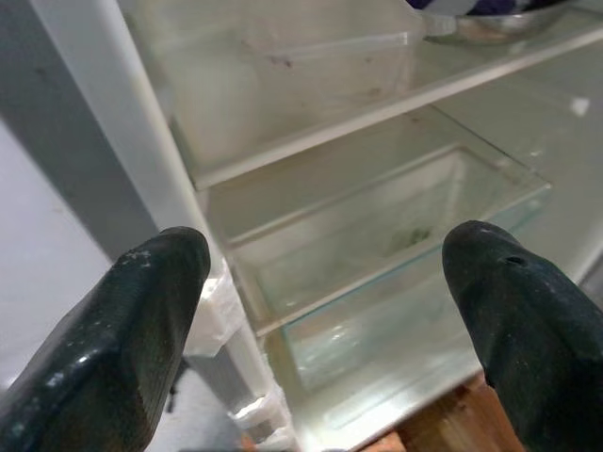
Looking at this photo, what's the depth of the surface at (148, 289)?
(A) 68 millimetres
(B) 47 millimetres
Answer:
(A)
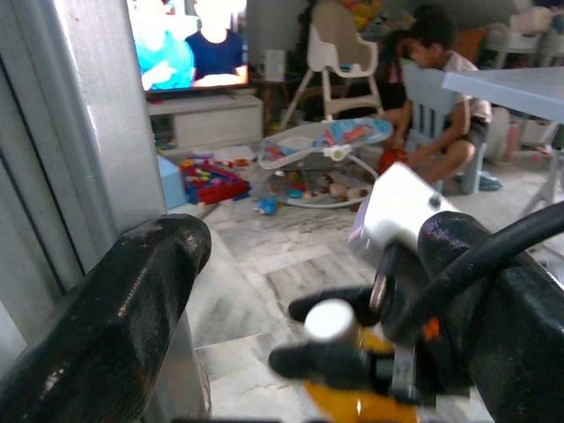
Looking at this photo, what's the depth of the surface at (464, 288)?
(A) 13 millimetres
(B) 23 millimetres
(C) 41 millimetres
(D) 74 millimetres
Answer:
(D)
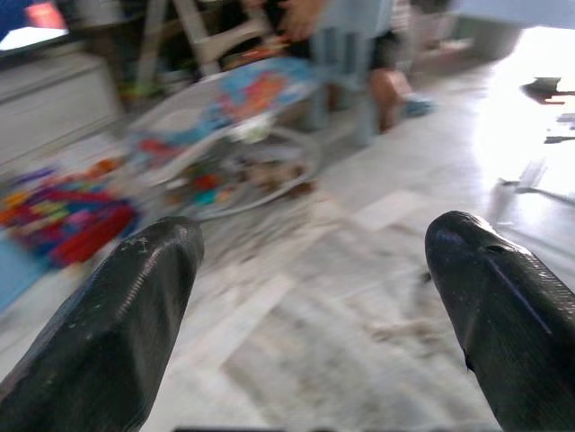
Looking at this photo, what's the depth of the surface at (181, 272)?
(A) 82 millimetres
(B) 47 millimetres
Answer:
(A)
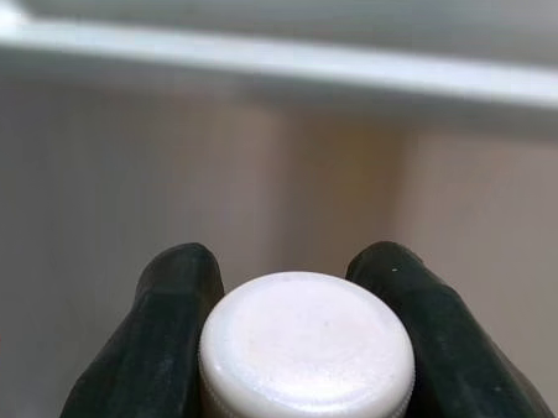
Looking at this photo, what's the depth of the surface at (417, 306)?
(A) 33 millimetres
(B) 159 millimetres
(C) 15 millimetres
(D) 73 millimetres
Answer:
(D)
